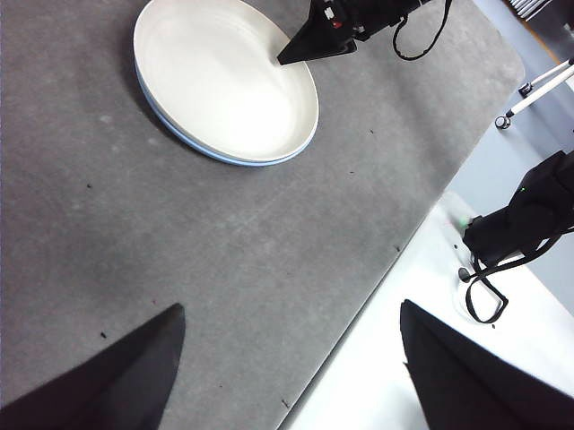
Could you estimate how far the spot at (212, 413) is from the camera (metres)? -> About 0.322 metres.
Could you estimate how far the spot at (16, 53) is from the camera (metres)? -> About 0.354 metres.
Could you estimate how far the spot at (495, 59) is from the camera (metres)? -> About 0.786 metres.
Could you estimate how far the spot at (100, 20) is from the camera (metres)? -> About 0.408 metres.
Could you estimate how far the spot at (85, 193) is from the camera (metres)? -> About 0.337 metres.
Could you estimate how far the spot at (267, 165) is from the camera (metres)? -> About 0.426 metres.
